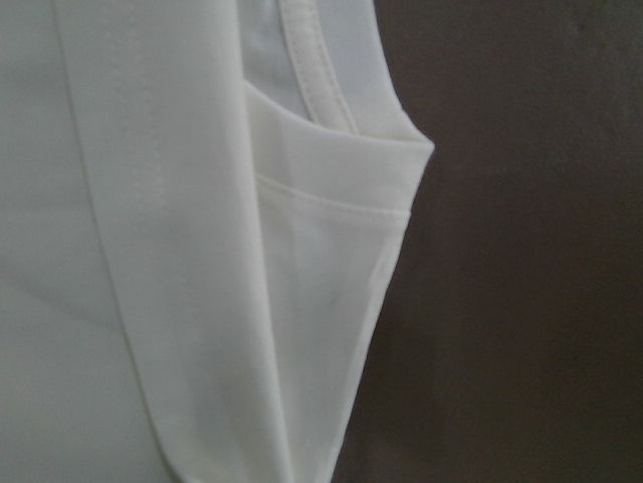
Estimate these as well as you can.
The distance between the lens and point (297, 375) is fifteen centimetres.
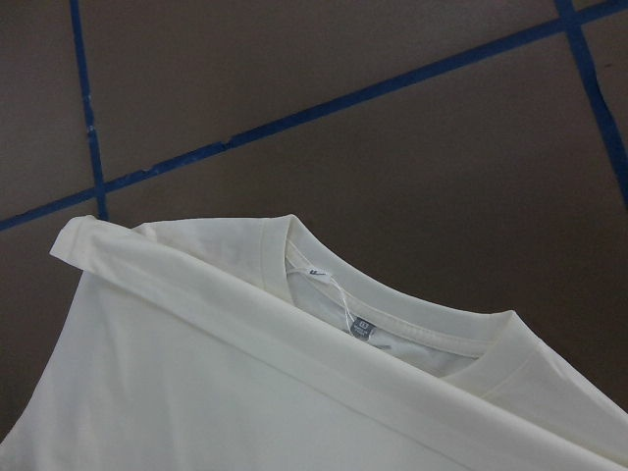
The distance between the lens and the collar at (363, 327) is thirty-two centimetres.
